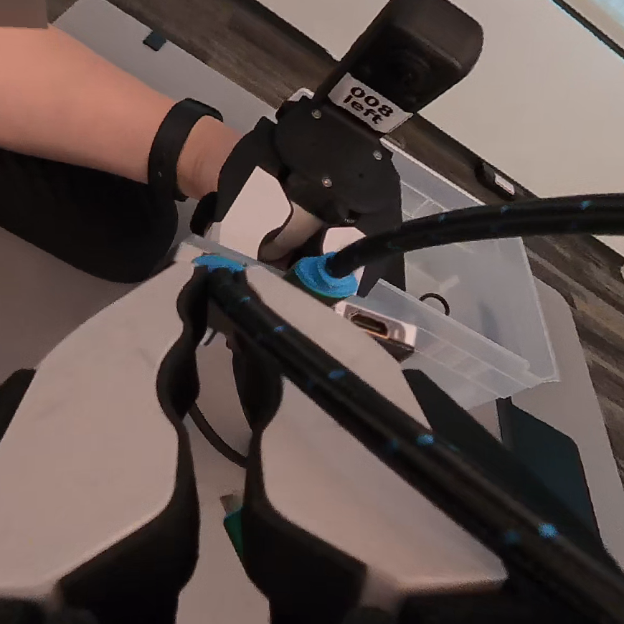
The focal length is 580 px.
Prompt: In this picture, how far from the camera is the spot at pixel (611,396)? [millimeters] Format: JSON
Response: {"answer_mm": 2583}

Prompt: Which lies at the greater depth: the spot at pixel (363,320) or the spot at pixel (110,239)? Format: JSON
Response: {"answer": "spot at pixel (110,239)"}

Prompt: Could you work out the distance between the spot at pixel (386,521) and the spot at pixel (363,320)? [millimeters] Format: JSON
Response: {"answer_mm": 149}

